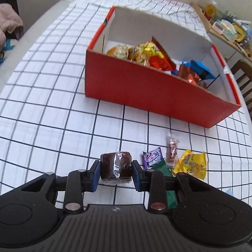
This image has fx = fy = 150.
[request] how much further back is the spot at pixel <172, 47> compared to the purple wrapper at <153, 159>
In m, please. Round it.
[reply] 0.11
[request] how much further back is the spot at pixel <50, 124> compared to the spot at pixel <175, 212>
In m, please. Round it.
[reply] 0.17
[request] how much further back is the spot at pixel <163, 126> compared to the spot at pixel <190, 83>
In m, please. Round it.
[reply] 0.09
